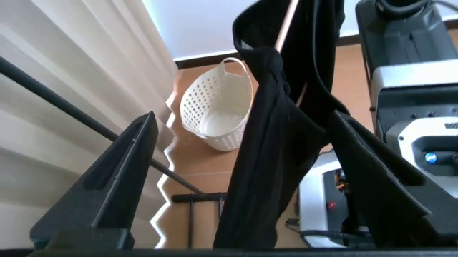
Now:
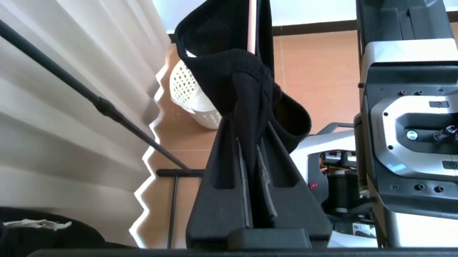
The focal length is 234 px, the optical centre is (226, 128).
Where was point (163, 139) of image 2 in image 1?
[177, 164]
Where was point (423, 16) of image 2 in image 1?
[426, 39]
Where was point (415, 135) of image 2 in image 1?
[434, 158]
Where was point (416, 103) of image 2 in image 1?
[431, 125]
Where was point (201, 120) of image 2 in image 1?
[213, 144]
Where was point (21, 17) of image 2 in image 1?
[44, 65]
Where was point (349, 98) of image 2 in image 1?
[359, 112]
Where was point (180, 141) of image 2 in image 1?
[193, 165]
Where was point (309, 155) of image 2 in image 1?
[324, 174]
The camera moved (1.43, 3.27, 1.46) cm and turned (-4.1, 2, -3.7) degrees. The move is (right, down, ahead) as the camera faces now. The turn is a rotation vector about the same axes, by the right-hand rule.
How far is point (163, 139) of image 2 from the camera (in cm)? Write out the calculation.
Match in image 1: (177, 164)
Lens distortion: small
Without the rotation = (177, 164) rotated by (4.1, -2, 3.7) degrees = (167, 144)
Parallax in y = 144 − 139 = 5 px, too small to triangulate
Depth by eye ≈ 143.3 cm
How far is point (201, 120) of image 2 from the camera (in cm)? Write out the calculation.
Match in image 1: (213, 144)
Lens distortion: small
Without the rotation = (213, 144) rotated by (4.1, -2, 3.7) degrees = (204, 126)
Parallax in y = 126 − 120 = 6 px, too small to triangulate
Depth by eye ≈ 125.9 cm
